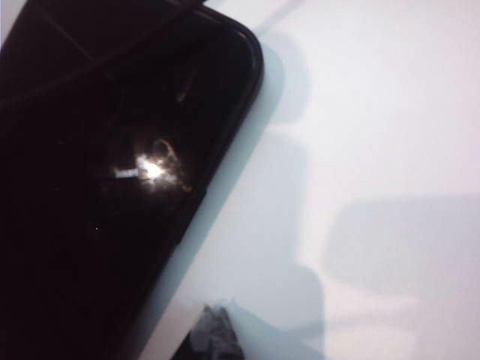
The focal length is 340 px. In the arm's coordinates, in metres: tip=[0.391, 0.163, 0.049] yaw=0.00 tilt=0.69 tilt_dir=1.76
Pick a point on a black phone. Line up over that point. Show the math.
Black phone: at (127, 95)
Going straight down, the gripper lands at: (222, 301)
Error right in the picture ≈ -0.030 m
Error up in the picture ≈ 0.064 m
Picture right, in the arm's axes = (cos(yaw), sin(yaw)) = (cos(0.00), sin(0.00)) = (1.000, 0.000)
Picture up, in the arm's axes = (-sin(yaw), cos(yaw)) = (0.000, 1.000)
Move = error right × picture right + error up × picture up = -0.030 × (1.000, 0.000) + 0.064 × (0.000, 1.000) = (-0.030, 0.064) m
Goal = tip + move = (0.391, 0.163) + (-0.030, 0.064) = (0.361, 0.227) m
Distance to move = √((-0.030)² + 0.064²) = 0.071 m
Lined up to begin with (within 0.02 m)? 0.071 ≥ 0.02, so no
